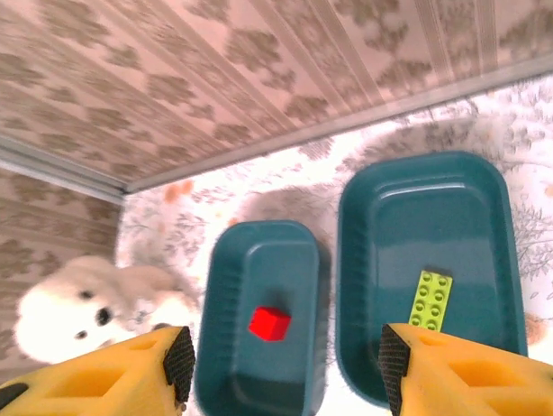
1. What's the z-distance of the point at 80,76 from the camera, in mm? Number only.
464
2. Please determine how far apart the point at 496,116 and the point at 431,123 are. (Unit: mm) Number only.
70
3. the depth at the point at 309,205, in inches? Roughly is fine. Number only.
20
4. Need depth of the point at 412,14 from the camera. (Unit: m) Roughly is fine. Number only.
0.36
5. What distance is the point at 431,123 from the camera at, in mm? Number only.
434
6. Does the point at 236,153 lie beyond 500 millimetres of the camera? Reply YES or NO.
YES
